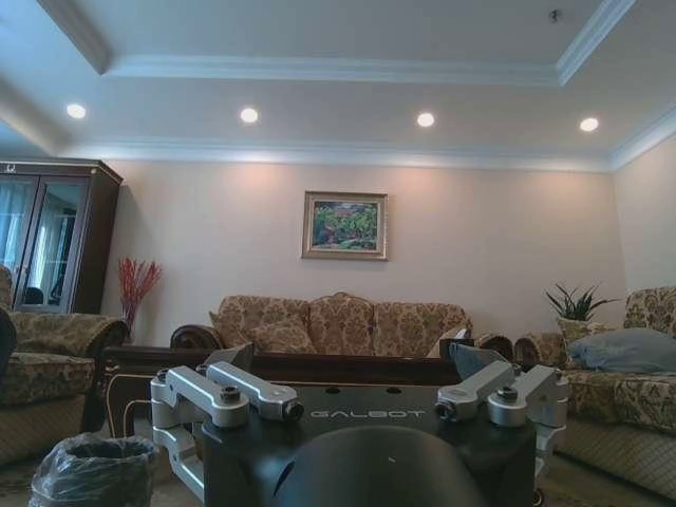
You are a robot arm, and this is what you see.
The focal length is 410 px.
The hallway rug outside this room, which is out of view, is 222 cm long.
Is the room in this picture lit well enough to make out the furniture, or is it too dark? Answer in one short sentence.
It's lit well enough to make out the furniture.

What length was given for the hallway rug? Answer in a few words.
222 cm long

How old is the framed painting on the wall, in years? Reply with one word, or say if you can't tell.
Unknown

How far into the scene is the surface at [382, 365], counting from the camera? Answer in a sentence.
The camera depth at the surface at [382, 365] is 1.5 meters.

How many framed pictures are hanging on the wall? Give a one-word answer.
One

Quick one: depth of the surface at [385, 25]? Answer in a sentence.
The estimated depth of the surface at [385, 25] from the camera is 2.7 meters.

